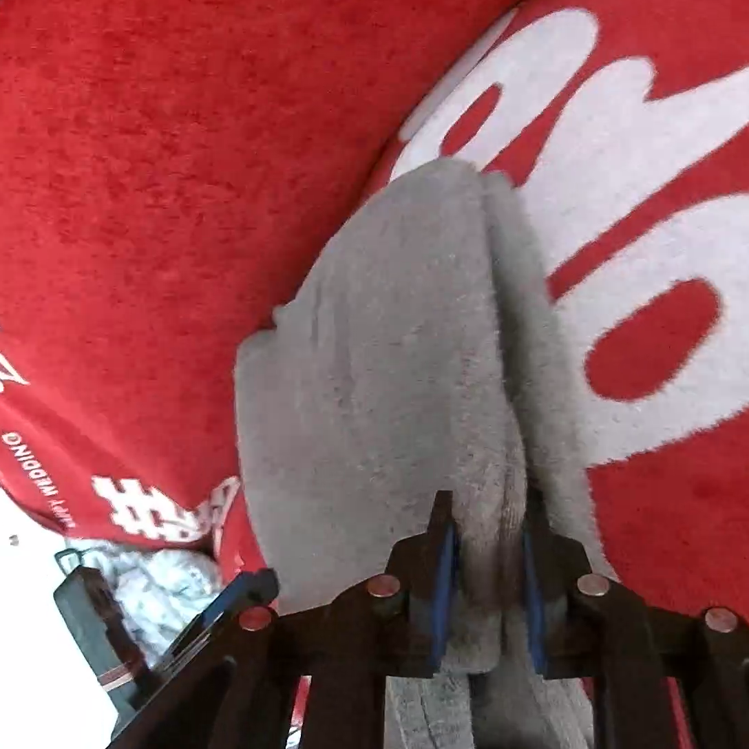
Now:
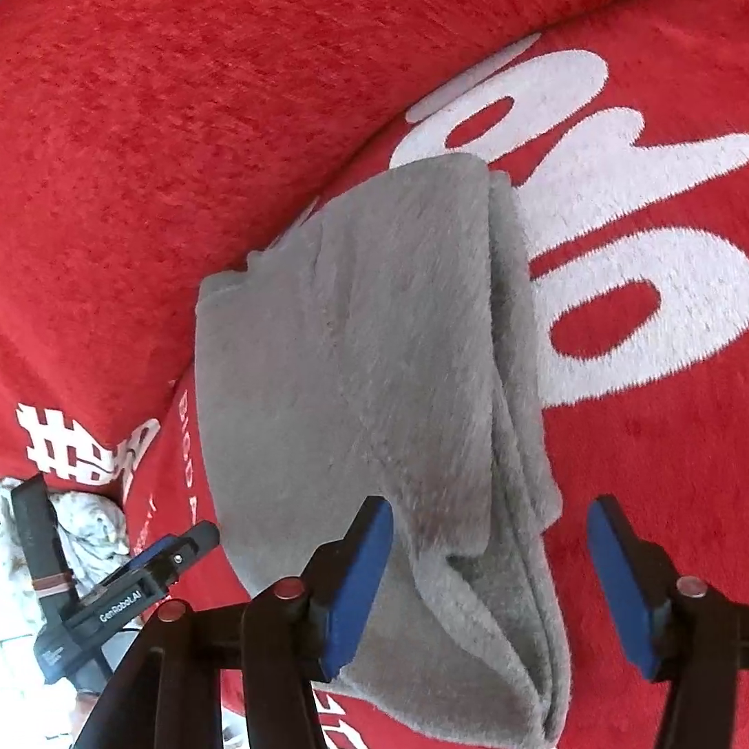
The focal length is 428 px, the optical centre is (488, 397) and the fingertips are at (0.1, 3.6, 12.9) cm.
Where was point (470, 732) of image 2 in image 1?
out of view
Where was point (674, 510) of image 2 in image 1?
out of view
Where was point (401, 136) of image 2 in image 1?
[395, 158]
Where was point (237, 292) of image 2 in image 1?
[263, 353]
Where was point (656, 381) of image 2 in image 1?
[729, 422]
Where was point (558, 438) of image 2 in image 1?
[608, 510]
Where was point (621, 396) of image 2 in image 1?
[684, 447]
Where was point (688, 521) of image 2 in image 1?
out of view
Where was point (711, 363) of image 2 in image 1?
out of view
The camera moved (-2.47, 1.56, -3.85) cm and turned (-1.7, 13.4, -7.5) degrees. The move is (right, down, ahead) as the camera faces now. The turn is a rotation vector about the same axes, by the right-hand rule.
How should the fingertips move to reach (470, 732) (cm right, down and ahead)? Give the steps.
Match in image 1: out of view, so can't triangulate
Depth by eye ~ 12.7 cm
Right of the camera ~ -0.7 cm
Down from the camera ~ 12.9 cm
From the fingertips = (right, down, depth) - fingertips = (-0.7, 12.9, 12.7) - (0.1, 3.6, 12.9) = (-0.8, 9.3, -0.2) cm
If I closed now, would that point be between the fingertips? no
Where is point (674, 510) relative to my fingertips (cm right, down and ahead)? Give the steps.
Match in image 1: out of view, so can't triangulate
Depth by eye ~ 13.7 cm
Right of the camera ~ 6.6 cm
Down from the camera ~ 4.0 cm
From the fingertips = (right, down, depth) - fingertips = (6.6, 4.0, 13.7) - (0.1, 3.6, 12.9) = (6.5, 0.4, 0.8) cm
If I closed now, would that point be between the fingertips? no
